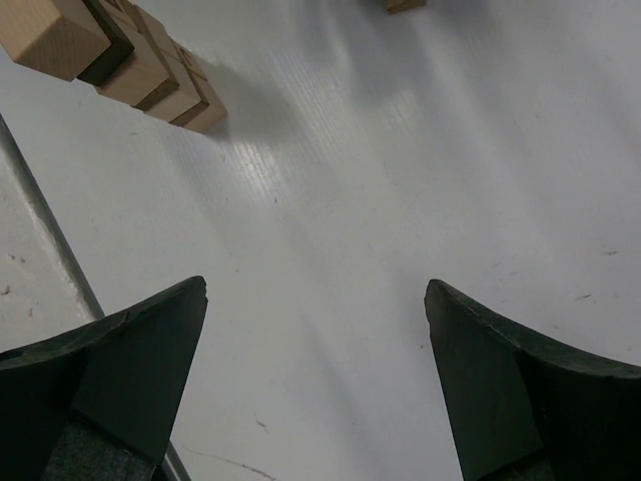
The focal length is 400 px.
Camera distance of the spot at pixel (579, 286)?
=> ~0.285 metres.
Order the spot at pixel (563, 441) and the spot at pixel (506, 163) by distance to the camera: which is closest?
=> The spot at pixel (563, 441).
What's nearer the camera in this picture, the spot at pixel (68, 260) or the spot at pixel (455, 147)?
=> The spot at pixel (455, 147).
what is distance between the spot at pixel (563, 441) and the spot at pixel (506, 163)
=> ~0.256 metres.
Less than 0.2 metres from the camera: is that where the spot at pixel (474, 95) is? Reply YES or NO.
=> NO.
